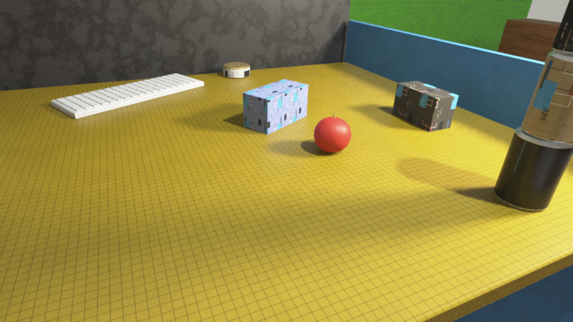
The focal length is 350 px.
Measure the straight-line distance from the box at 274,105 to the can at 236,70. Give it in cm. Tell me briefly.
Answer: About 42 centimeters.
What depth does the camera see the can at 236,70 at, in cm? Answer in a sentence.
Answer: That's 109 centimeters.
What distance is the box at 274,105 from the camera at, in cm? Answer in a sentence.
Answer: The depth is 72 centimeters.
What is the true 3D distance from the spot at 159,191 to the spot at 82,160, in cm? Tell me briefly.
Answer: Approximately 19 centimeters.
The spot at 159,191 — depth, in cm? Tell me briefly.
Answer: Roughly 54 centimeters from the viewpoint.
